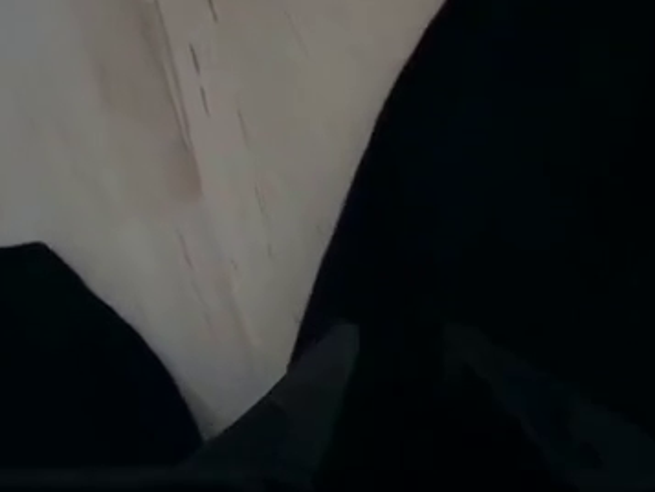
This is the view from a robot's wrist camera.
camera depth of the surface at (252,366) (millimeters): 152
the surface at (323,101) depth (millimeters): 179
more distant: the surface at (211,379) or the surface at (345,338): surface at (211,379)
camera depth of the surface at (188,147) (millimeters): 172
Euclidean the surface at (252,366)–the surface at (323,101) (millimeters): 81
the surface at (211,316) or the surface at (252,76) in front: surface at (211,316)
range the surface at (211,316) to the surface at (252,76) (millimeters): 75
